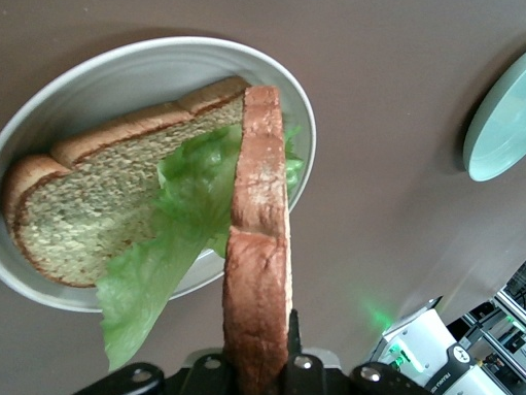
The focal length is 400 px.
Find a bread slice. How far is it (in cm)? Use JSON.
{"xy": [76, 201], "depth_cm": 20.4}
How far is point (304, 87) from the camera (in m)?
0.277
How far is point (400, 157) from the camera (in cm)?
41.6
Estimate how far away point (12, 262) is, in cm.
20.8
